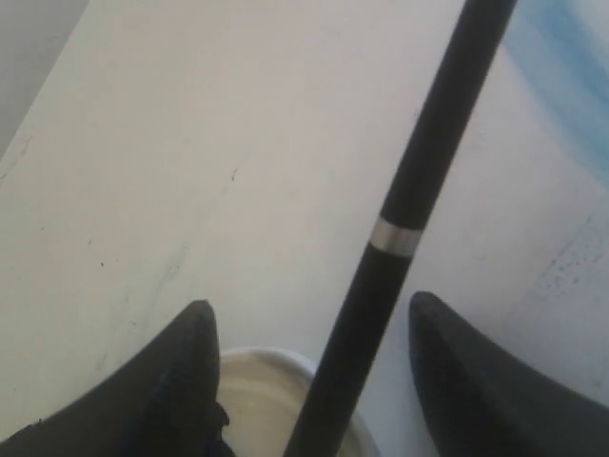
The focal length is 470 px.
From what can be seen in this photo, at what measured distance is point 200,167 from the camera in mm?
218

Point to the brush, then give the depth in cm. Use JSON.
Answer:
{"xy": [419, 189], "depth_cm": 9.1}

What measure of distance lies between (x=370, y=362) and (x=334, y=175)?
0.255ft

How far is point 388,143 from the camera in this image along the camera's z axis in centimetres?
15.1

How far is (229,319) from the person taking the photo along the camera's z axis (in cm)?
18.4

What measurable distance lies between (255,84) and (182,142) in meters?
0.05

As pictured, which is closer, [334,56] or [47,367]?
[334,56]

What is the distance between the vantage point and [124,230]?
0.25 metres

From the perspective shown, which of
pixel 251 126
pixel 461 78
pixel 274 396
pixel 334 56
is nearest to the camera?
pixel 461 78

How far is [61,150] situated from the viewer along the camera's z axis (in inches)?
13.08

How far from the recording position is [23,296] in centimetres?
32.4

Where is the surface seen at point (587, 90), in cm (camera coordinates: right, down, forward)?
(6.9, -2.9, 11.6)

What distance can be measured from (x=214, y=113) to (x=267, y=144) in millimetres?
44

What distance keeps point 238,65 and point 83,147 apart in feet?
0.49

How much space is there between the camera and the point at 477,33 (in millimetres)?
86

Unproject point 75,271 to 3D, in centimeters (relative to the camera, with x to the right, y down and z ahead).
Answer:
(-13.5, 3.8, 28.0)

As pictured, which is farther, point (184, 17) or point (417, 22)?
point (184, 17)

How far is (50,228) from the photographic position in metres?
0.32
